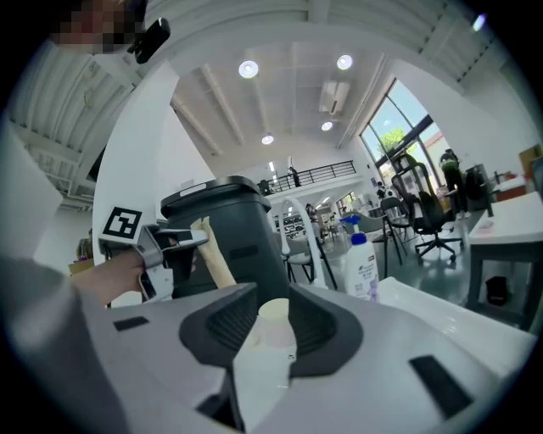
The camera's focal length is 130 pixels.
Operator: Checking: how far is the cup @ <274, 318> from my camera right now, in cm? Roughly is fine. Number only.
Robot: 23
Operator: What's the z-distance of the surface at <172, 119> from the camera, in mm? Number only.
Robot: 1628
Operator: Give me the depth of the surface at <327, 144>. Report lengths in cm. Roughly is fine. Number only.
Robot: 546
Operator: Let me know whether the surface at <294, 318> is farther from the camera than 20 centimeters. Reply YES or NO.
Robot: NO
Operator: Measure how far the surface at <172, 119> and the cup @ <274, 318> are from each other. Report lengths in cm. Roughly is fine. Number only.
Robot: 311
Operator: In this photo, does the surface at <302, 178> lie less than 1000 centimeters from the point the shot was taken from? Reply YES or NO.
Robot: YES
